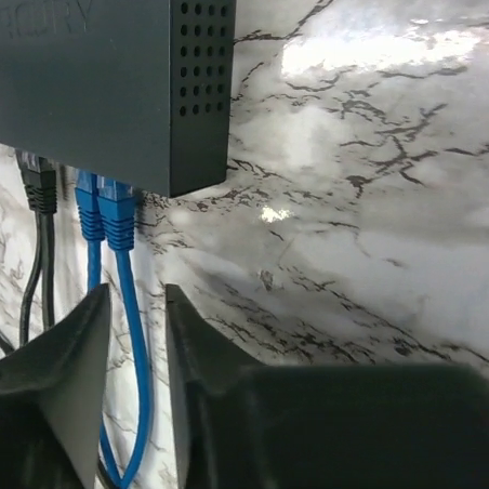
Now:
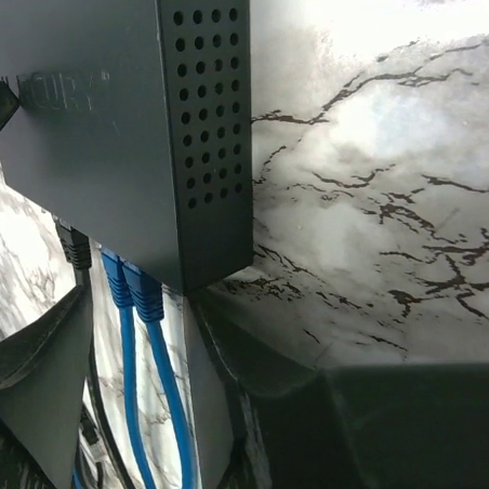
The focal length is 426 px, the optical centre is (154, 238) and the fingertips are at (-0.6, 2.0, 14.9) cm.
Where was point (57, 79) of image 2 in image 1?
[48, 6]
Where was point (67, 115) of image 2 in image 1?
[55, 43]
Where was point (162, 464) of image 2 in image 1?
[115, 412]
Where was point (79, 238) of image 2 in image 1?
[48, 180]
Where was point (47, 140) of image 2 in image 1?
[27, 78]
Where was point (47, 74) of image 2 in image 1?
[36, 3]
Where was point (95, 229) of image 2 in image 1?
[77, 153]
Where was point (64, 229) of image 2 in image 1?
[32, 173]
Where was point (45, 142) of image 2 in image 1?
[25, 81]
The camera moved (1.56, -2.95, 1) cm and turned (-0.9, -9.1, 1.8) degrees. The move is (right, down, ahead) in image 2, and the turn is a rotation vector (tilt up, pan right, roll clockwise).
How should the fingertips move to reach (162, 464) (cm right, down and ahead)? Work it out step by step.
Same point in image 1: (115, 412)
Lens distortion: small
Corrected for the turn = (115, 412) rotated by (0.9, 9.1, -1.8) degrees = (188, 404)
Disparity in y = 404 - 464 = -60 px
Pixels from centre = 404 - 238 = 166 px
Depth = (focal length × move down - pixels from centre × move ahead) / disparity = (426 × (-2.95) - 166 × 1) / (-60) = (-1256.7 - 166) / (-60) = -1422.7 / (-60) = 23.7 cm
Right of the camera ≈ 0.5 cm
Down from the camera ≈ 12.7 cm
From the fingertips = (right, down, depth) - fingertips = (0.5, 12.7, 23.7) - (-0.6, 2.0, 14.9) = (1.1, 10.7, 8.8) cm
Would closing now pinch that exact spot? no
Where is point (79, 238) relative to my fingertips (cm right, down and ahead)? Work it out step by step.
Same point in image 1: (48, 180)
Lens distortion: small
Corrected for the turn = (48, 180) rotated by (0.9, 9.1, -1.8) degrees = (116, 177)
Disparity in y = 177 - 238 = -61 px
Pixels from centre = 177 - 238 = -61 px
Depth = (focal length × move down - pixels from centre × move ahead) / disparity = (426 × (-2.95) - (-61) × 1) / (-61) = (-1256.7 - (-61)) / (-61) = -1195.7 / (-61) = 19.6 cm
Right of the camera = (x - centre x) × depth / focal length = (79 - 154) × 19.6 / 426 = -3.5 cm
Down from the camera = (y - centre y) × depth / focal length = (238 - 238) × 19.6 / 426 = 0.0 cm
From the fingertips = (right, down, depth) - fingertips = (-3.5, 0.0, 19.6) - (-0.6, 2.0, 14.9) = (-2.9, -2.0, 4.7) cm
Would closing now pinch that exact spot? no
